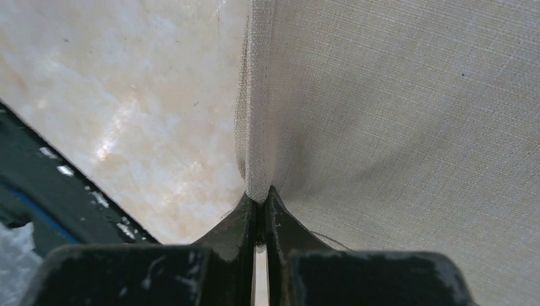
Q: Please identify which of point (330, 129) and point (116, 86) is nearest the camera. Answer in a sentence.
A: Of point (330, 129) and point (116, 86), the lower depth value goes to point (330, 129).
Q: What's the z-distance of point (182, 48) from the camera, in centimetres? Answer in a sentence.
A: Judging by eye, point (182, 48) is 13.7 centimeters from the camera.
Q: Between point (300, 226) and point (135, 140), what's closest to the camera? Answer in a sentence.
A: In this photo, of point (300, 226) and point (135, 140), the one closer to the camera is point (300, 226).
